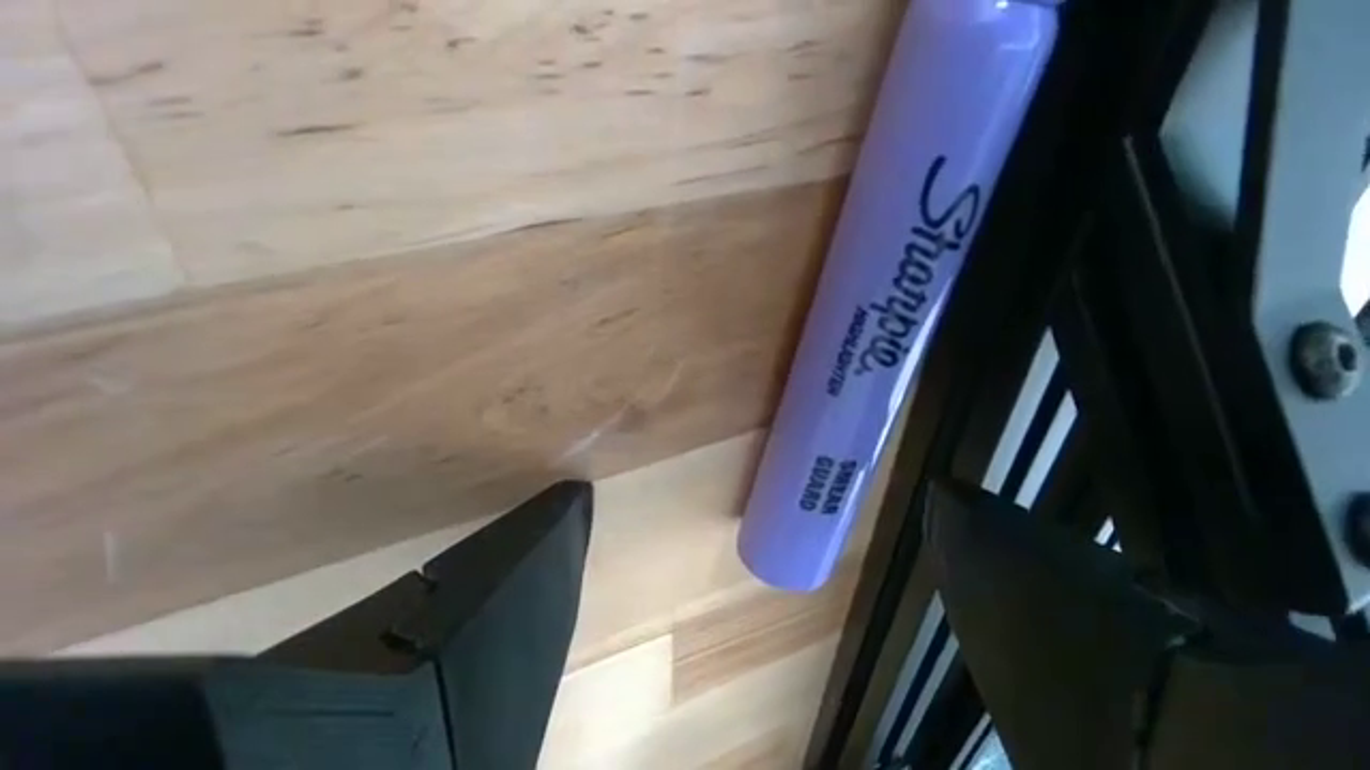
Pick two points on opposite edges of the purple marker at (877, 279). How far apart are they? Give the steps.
Physical size: about 1.8 cm
Edge pixels: (824, 259), (944, 305)
Size in the image = sqrt((944 - 824)^2 + (305 - 259)^2) = 129 px
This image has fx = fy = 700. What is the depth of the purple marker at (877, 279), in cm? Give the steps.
Depth = focal length * physical size / size in the image = 700 * 1.8 / 129 = 9.8 cm
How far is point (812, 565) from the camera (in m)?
0.122
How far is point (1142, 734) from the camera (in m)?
0.062
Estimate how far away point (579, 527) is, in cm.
9.9
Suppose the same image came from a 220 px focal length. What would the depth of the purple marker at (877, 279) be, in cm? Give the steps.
Depth = focal length * physical size / size in the image = 220 * 1.8 / 129 = 3.1 cm
